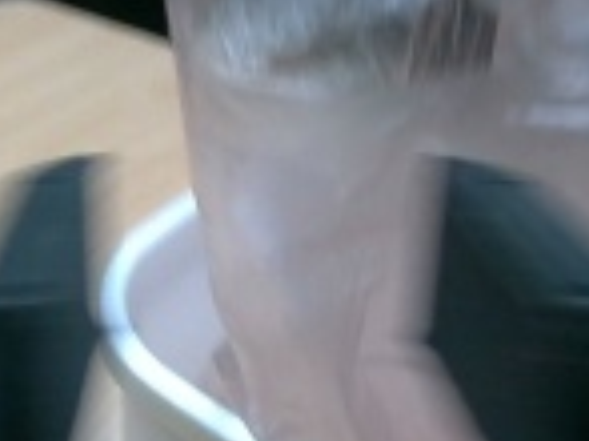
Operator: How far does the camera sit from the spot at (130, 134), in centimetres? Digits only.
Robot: 53.9
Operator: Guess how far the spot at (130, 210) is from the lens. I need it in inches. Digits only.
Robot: 18.5
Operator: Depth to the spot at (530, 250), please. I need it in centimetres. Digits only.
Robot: 8.7
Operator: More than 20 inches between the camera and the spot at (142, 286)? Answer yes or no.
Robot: No.
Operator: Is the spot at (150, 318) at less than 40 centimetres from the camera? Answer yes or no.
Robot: Yes.
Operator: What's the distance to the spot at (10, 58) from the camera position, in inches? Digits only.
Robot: 23.7
